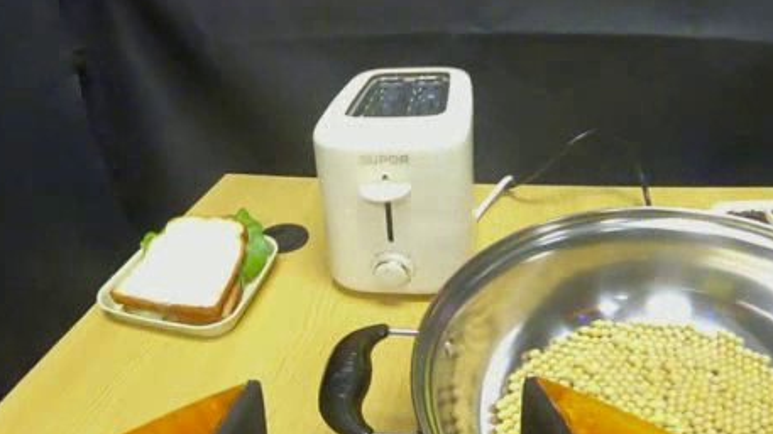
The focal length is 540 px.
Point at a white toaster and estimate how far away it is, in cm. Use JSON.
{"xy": [391, 132], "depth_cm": 39.2}
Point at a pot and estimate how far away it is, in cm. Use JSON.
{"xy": [648, 262], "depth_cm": 32.7}
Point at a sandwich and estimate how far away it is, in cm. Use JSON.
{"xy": [181, 284], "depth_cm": 39.6}
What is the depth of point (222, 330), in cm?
38.5
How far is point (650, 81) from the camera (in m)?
0.64
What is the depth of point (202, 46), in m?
0.66
